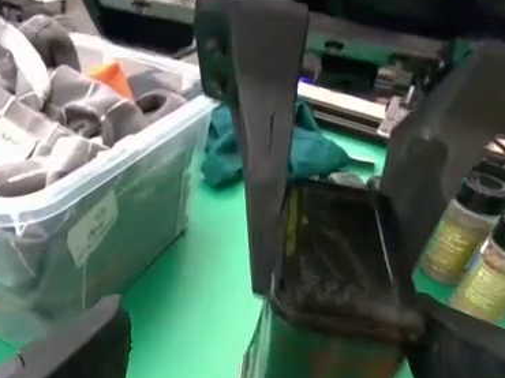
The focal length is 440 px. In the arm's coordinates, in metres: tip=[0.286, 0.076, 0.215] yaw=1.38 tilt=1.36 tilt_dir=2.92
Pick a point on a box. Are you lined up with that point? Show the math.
Box: at (71, 239)
Spot straight below the gripper: (266, 319)
Error right in the picture ≈ -0.095 m
Error up in the picture ≈ 0.150 m
Picture right, in the arm's axes = (cos(yaw), sin(yaw)) = (cos(1.38), sin(1.38)) = (0.190, 0.982)
Picture up, in the arm's axes = (-sin(yaw), cos(yaw)) = (-0.982, 0.190)
Move = error right · picture right + error up · picture up = -0.095 · (0.190, 0.982) + 0.150 · (-0.982, 0.190) = (-0.165, -0.065) m
Goal = tip + move = (0.286, 0.076) + (-0.165, -0.065) = (0.121, 0.011) m
Length of the move = √((-0.165)² + (-0.065)²) = 0.177 m
Lined up (within 0.02 m)? 0.177 ≥ 0.02, so no
